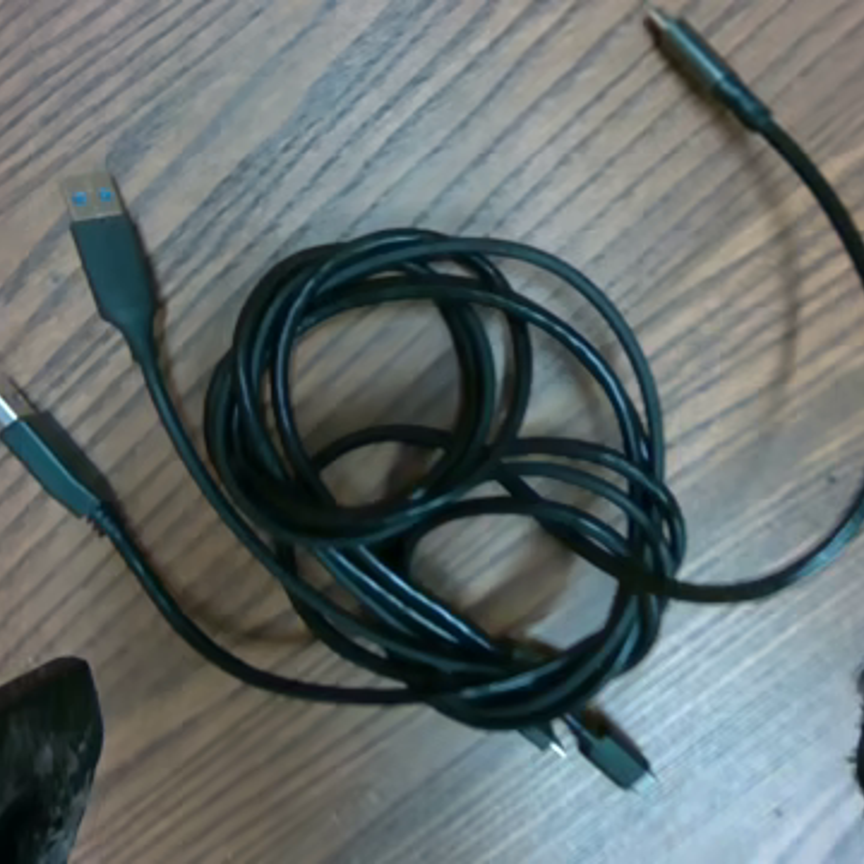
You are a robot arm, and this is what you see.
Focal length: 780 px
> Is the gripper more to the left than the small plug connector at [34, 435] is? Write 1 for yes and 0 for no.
0
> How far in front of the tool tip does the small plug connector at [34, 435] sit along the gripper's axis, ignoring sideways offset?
10.2 centimetres.
